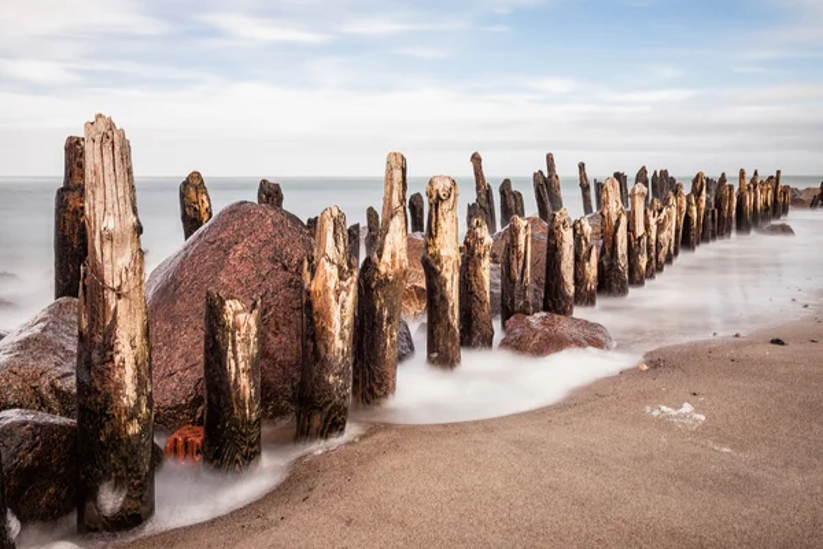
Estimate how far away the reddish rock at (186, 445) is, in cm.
410.5
